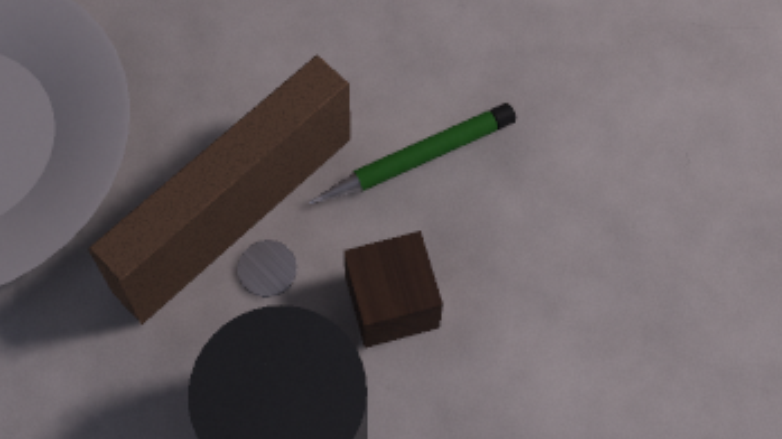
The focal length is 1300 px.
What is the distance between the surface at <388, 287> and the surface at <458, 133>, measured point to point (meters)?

0.083

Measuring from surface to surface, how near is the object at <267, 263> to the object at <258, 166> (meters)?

0.005

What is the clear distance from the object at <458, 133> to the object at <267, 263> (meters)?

0.020

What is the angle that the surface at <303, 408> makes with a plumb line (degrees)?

90

